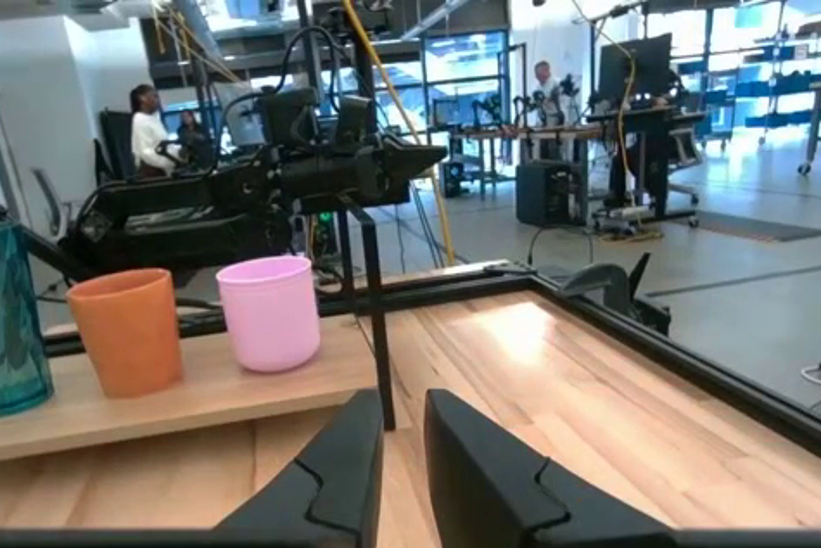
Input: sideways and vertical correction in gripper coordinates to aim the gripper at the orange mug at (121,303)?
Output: The sideways and vertical offset from the gripper's axis to the orange mug at (121,303) is 0.203 metres left and 0.096 metres down.
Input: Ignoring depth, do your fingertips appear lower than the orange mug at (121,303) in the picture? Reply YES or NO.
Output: YES.
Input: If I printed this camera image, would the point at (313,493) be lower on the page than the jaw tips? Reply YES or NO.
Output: YES.
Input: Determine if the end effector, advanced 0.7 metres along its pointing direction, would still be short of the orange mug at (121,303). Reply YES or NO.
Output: NO
